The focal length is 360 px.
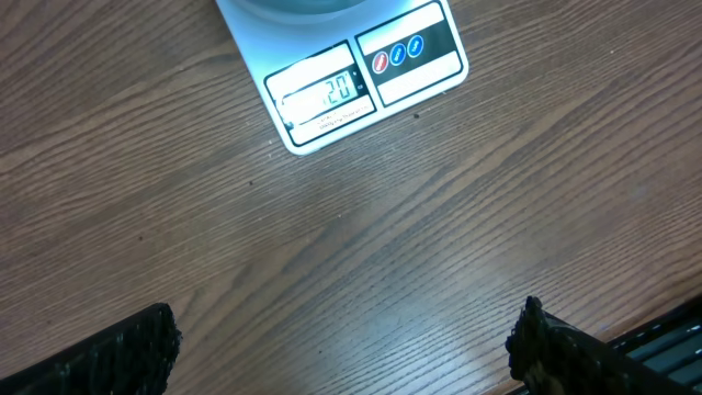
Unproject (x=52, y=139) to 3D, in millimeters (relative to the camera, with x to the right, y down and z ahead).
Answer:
(-235, -46, 275)

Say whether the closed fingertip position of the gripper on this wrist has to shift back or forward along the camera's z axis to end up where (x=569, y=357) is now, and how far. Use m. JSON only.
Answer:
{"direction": "back", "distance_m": 0.019}

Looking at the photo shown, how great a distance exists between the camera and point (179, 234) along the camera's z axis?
28.7 centimetres

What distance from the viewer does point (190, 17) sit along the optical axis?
0.272 meters

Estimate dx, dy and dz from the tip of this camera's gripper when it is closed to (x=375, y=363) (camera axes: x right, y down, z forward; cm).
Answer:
(2.1, 10.8, 20.9)

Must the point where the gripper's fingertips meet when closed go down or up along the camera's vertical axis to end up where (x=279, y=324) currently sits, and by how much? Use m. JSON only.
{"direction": "down", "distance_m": 0.071}

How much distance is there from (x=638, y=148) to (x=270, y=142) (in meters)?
0.307

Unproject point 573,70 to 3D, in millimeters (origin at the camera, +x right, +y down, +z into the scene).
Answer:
(181, -105, 289)

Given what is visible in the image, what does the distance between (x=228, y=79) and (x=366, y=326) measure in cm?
23.0

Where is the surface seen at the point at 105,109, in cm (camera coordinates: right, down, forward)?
(-19.2, -7.0, 27.5)

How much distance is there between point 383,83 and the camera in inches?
10.50

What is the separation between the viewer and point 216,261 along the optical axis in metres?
0.290

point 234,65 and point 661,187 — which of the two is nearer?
point 234,65

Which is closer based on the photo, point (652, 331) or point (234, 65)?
point (234, 65)

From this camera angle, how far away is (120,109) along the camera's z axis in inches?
10.85

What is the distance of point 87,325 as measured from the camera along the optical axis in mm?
290

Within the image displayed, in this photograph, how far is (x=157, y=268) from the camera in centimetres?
28.8

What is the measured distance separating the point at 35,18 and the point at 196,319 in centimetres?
26.3

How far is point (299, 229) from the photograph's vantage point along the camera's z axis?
0.291 meters

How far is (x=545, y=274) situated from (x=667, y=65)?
0.200 m

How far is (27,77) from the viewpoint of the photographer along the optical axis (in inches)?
10.65

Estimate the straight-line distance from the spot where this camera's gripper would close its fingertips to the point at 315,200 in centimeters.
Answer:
19.9

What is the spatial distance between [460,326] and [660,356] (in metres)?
0.167

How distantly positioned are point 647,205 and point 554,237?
86 millimetres
